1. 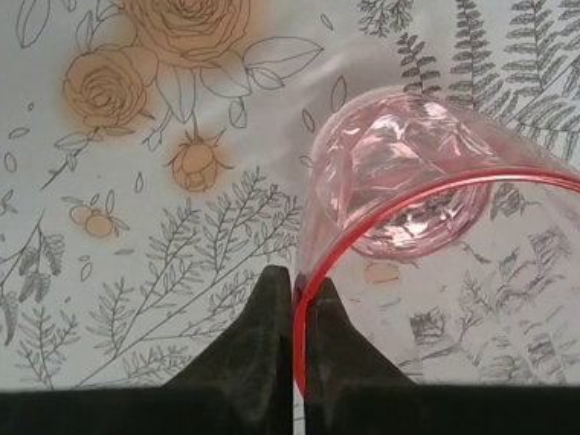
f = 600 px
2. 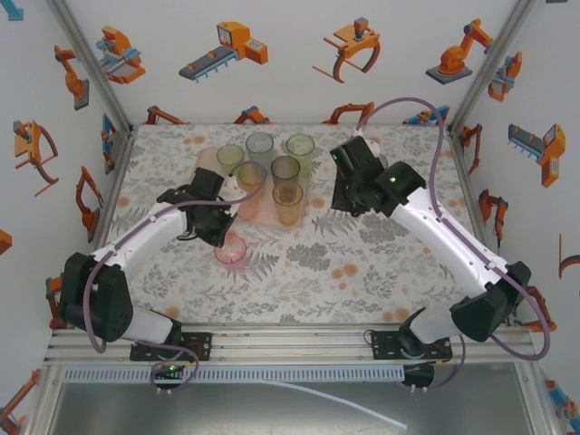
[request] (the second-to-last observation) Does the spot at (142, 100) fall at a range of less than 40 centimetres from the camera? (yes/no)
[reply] yes
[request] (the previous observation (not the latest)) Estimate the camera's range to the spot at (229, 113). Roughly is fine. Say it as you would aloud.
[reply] twenty centimetres
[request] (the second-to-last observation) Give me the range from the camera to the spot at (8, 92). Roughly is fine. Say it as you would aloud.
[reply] twenty centimetres
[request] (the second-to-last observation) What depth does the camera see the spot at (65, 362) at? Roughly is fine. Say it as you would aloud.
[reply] twenty-six centimetres
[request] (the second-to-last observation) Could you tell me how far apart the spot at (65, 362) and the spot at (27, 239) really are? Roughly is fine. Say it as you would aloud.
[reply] six centimetres
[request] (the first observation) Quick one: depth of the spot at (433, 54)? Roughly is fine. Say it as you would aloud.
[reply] twenty centimetres
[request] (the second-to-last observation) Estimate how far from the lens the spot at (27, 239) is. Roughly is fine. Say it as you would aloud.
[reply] twenty-three centimetres
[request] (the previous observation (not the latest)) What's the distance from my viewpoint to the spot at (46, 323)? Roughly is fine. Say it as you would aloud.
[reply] twenty-five centimetres
